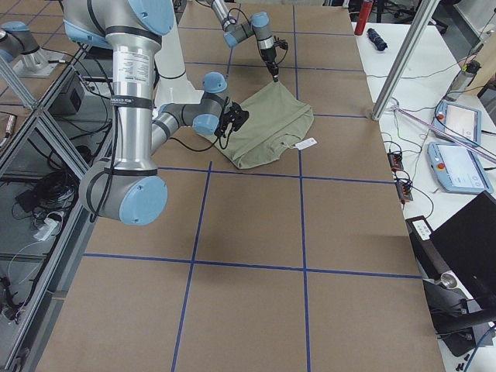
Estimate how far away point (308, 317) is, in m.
0.914
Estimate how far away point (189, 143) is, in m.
1.343
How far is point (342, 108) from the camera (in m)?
1.492
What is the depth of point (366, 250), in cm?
104.4
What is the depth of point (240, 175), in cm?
123.2
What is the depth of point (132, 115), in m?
0.617
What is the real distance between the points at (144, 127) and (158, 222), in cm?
56.4
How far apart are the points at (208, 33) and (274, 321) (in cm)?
177.9
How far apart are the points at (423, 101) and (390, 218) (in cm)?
95.8
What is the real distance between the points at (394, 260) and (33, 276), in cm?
193.8
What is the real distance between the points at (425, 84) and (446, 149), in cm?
57.2
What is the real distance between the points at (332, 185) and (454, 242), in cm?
46.1
